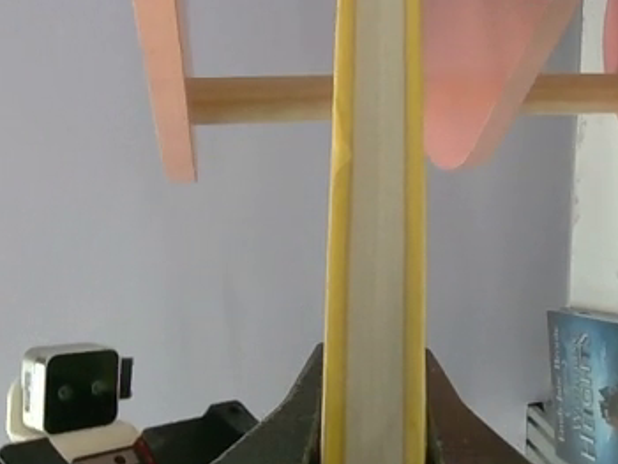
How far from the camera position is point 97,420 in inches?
14.41

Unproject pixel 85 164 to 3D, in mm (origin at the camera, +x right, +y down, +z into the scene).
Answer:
(-198, -59, 646)

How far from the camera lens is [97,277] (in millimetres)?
667

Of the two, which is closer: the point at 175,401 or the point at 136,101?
the point at 136,101

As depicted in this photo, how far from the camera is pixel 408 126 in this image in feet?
0.325

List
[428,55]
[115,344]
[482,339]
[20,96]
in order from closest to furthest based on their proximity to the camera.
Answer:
1. [428,55]
2. [20,96]
3. [115,344]
4. [482,339]

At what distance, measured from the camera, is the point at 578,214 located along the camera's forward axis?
63.3cm

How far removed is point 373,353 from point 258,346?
624 mm

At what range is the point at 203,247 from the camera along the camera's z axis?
0.674 meters

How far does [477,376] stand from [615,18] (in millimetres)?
406

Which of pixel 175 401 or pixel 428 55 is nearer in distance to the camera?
pixel 428 55

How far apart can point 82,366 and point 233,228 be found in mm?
325

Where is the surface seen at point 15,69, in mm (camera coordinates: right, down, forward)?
(-248, -138, 622)

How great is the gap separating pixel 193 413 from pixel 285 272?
17.1cm

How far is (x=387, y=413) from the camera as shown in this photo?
85 mm

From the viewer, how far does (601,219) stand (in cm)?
59.4

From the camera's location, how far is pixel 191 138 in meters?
0.350

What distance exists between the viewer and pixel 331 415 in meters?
0.086

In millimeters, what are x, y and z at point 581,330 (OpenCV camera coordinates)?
(247, 90, 600)

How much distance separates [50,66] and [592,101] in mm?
452

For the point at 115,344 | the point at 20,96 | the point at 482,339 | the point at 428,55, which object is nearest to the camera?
the point at 428,55

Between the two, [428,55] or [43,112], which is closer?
[428,55]

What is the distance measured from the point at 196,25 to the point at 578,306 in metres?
0.440
